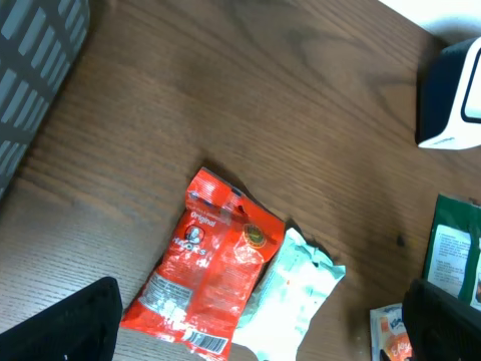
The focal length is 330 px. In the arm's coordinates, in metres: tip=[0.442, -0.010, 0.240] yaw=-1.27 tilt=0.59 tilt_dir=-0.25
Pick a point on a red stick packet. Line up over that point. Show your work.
Red stick packet: at (187, 309)
Spot straight below the gripper: (179, 225)
Error right in the picture ≈ 0.008 m
Error up in the picture ≈ -0.077 m
Picture right, in the arm's axes = (cos(yaw), sin(yaw)) = (cos(-1.27), sin(-1.27)) = (0.296, -0.955)
Picture up, in the arm's axes = (-sin(yaw), cos(yaw)) = (0.955, 0.296)
Move = error right × picture right + error up × picture up = 0.008 × (0.296, -0.955) + (-0.077) × (0.955, 0.296) = (-0.071, -0.030) m
New position = tip + move = (0.442, -0.010) + (-0.071, -0.030) = (0.371, -0.040) m
Length of the move = √((-0.071)² + (-0.030)²) = 0.077 m
Already lined up (within 0.02 m)? 0.077 ≥ 0.02, so no
